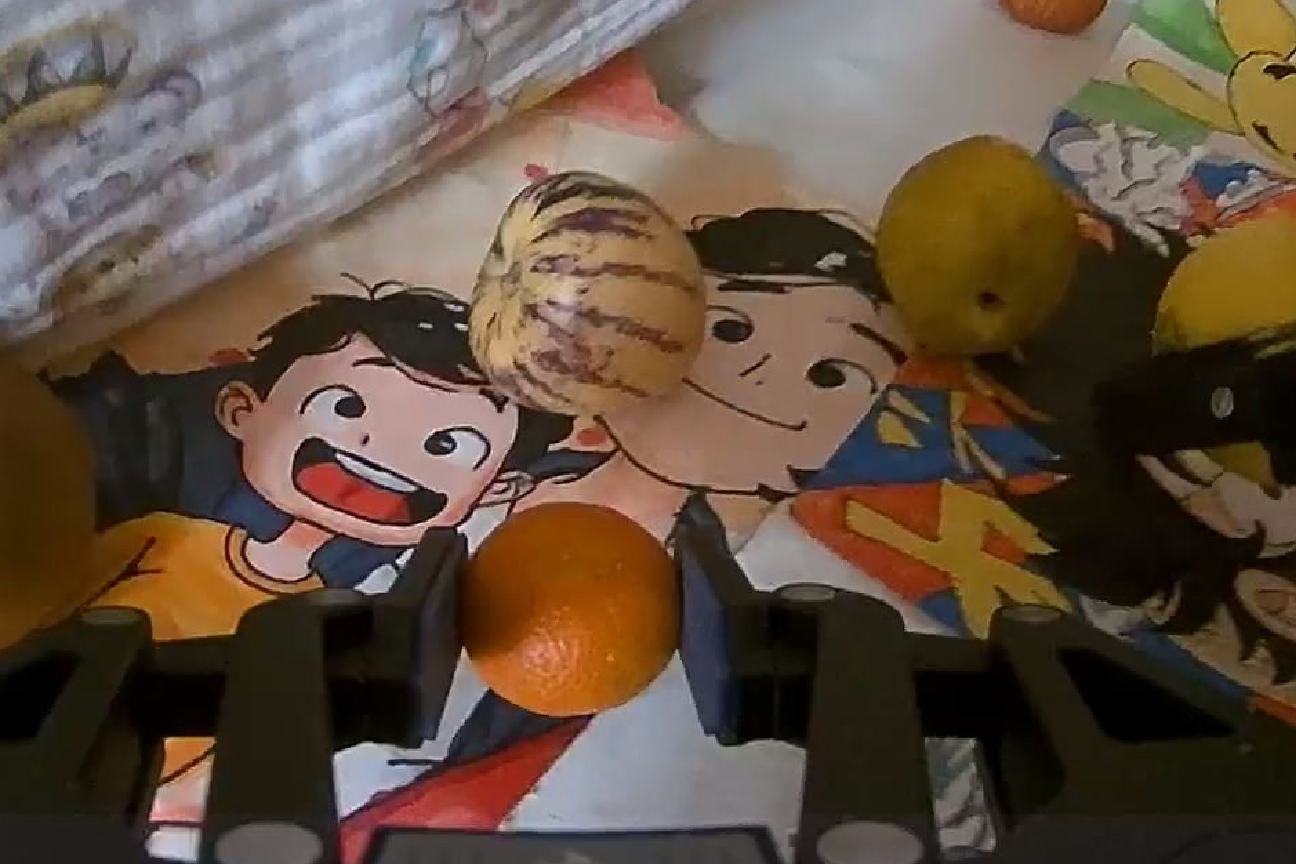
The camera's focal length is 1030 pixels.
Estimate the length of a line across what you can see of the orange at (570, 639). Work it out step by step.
Actual size ≈ 3.0 cm
Edge pixels: (570, 503), (570, 715)
Apparent size = 715 - 503 = 212 px
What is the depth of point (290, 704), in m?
0.08
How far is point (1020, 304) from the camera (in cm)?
23.1
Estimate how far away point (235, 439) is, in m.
0.22
